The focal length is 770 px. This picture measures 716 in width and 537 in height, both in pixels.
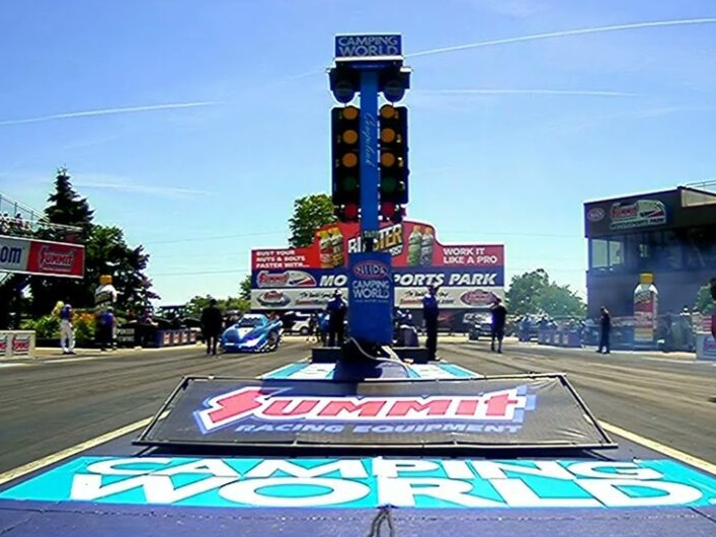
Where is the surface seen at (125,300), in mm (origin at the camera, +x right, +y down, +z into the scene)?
(-19572, 2704, 64795)

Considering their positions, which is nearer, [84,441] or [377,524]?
[377,524]

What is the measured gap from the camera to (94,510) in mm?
4812

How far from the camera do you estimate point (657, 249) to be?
47.3 meters

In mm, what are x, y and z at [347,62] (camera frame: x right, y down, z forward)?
(-144, -2997, 11261)

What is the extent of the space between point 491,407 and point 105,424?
451cm

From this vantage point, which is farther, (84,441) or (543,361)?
(543,361)

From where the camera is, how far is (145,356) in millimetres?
27157

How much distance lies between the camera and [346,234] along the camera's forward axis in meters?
62.2

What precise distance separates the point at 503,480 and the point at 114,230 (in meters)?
64.8

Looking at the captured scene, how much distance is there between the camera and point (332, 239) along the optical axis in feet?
210

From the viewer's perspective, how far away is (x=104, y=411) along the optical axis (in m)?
9.84

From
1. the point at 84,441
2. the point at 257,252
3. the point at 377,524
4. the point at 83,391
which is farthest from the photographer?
the point at 257,252

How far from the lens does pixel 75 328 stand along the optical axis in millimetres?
35679

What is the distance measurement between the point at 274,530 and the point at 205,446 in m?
2.31

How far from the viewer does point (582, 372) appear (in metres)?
17.3

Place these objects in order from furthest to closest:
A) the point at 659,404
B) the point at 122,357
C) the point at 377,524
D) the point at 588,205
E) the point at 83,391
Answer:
the point at 588,205, the point at 122,357, the point at 83,391, the point at 659,404, the point at 377,524

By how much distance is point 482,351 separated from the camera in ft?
95.0

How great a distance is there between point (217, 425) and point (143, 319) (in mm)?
31380

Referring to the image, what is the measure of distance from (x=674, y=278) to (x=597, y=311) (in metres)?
6.75

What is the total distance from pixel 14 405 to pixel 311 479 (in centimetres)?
674

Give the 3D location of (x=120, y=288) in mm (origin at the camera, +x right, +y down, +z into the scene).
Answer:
(-20192, 1699, 65468)

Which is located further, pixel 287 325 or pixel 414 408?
pixel 287 325
